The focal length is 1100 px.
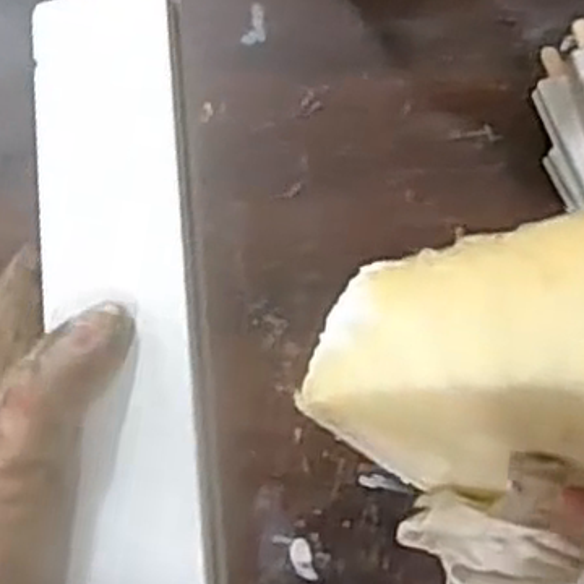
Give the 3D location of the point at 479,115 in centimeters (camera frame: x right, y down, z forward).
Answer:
(9.5, -8.9, 55.6)

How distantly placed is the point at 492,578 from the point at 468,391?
0.223 ft

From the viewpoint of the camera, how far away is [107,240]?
316 mm

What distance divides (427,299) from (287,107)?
12.45 inches

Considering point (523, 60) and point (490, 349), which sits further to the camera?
point (523, 60)

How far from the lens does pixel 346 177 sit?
546 millimetres

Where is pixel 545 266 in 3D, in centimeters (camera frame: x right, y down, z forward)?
(5.3, -0.5, 23.4)

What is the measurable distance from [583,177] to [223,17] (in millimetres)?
201

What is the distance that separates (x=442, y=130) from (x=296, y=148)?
7.5cm

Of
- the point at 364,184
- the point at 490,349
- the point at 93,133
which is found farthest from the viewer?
the point at 364,184

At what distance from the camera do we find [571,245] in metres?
0.230

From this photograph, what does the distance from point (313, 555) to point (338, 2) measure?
28.3 centimetres

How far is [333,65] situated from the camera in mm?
565

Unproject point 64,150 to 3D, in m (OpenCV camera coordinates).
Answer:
(-0.068, -0.043, 0.325)

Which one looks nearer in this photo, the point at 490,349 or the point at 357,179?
the point at 490,349

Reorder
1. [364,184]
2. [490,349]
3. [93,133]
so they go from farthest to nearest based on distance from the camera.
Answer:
1. [364,184]
2. [93,133]
3. [490,349]

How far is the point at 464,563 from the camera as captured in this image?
27.7cm

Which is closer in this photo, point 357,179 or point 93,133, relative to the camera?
point 93,133

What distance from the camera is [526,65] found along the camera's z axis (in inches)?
22.23

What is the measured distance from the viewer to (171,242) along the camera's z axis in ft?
1.021

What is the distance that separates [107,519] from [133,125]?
0.113m

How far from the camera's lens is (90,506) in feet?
1.002

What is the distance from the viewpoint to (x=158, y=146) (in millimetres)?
316
